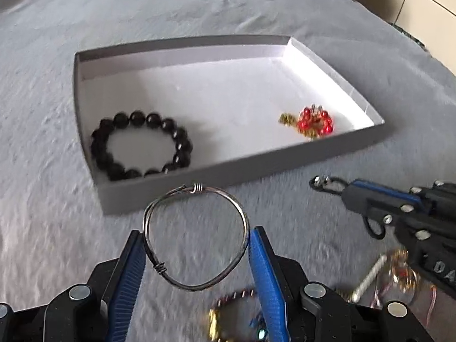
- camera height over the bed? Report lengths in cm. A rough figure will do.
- 18 cm
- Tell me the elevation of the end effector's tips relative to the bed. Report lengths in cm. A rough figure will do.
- 6 cm
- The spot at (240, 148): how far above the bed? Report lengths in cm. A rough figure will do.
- 0 cm
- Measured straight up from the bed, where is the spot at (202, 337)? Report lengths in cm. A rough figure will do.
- 0 cm
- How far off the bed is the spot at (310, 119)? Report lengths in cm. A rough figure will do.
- 2 cm
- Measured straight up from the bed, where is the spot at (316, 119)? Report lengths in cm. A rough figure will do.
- 2 cm
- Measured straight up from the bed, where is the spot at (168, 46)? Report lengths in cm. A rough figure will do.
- 3 cm
